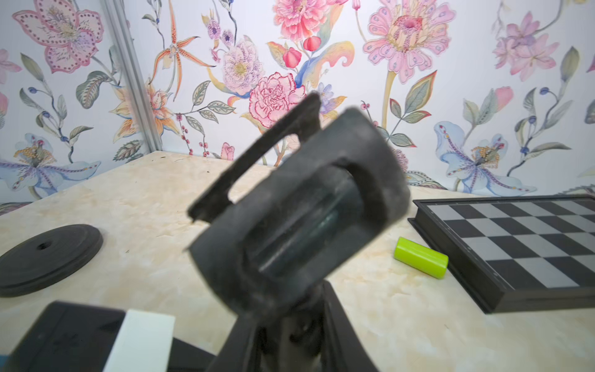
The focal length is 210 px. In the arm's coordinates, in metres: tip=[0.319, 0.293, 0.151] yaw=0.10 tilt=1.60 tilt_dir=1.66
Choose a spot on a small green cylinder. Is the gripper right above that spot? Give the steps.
Small green cylinder: pixel (412, 253)
Going straight down, the gripper lands at: (292, 297)
Gap right in the picture ≈ 0.159 m
Gap up in the picture ≈ 0.150 m
Picture right, in the arm's axes = (cos(yaw), sin(yaw)) = (cos(0.10), sin(0.10)) = (0.995, 0.100)
Picture up, in the arm's axes = (-sin(yaw), cos(yaw)) = (-0.100, 0.995)
Move = gap right × picture right + gap up × picture up = 0.159 × (0.995, 0.100) + 0.150 × (-0.100, 0.995) = (0.143, 0.165) m
New position = tip + move = (0.319, 0.293) + (0.143, 0.165) = (0.462, 0.458) m
Length of the move = √(0.143² + 0.165²) = 0.218 m
Lined up (within 0.02 m)? 0.218 ≥ 0.02, so no
